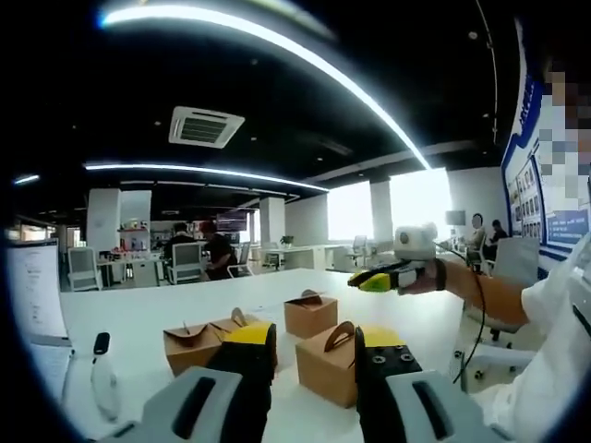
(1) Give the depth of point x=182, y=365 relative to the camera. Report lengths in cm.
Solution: 19.2 cm
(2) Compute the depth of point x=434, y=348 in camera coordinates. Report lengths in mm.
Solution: 297 mm
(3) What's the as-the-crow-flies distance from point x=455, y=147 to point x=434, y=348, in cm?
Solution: 417.2 cm
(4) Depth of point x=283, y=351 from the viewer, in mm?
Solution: 361 mm
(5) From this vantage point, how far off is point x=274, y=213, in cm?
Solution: 580.2 cm
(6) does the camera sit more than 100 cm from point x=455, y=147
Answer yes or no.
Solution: Yes
